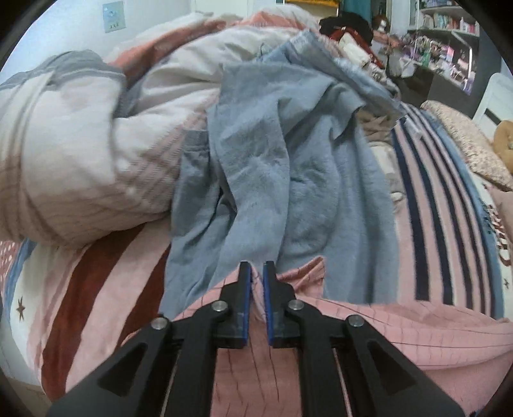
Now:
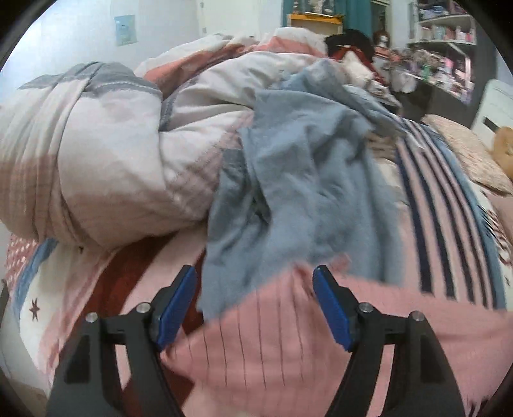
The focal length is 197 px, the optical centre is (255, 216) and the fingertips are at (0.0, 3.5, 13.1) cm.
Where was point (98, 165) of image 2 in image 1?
[54, 161]
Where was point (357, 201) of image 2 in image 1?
[343, 189]
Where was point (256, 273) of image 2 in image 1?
[214, 274]
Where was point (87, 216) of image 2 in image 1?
[51, 215]
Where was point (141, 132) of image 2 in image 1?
[94, 120]
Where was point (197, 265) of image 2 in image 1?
[161, 261]
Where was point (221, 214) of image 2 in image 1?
[183, 205]
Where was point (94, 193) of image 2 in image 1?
[52, 191]
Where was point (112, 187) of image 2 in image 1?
[67, 184]
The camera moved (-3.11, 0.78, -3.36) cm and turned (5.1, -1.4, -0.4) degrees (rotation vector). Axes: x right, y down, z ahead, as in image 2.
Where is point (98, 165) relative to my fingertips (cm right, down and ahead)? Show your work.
In image 1: (54, 161)
Lens distortion: too large to triangulate
Estimated depth ≈ 14.8 cm
Right of the camera ≈ -15.9 cm
Down from the camera ≈ -5.1 cm
Offset = (right, down, depth) − fingertips = (-15.9, -5.1, 14.8) − (0.0, 3.5, 13.1) = (-15.9, -8.6, 1.7) cm
Between the fingers? no
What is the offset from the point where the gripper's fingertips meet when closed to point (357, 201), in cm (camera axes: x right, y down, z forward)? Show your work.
In image 1: (343, 189)
Lens distortion: too large to triangulate
Estimated depth ≈ 21.1 cm
Right of the camera ≈ 12.2 cm
Down from the camera ≈ -1.7 cm
Offset = (right, down, depth) − fingertips = (12.2, -1.7, 21.1) − (0.0, 3.5, 13.1) = (12.2, -5.2, 8.0) cm
Between the fingers? no
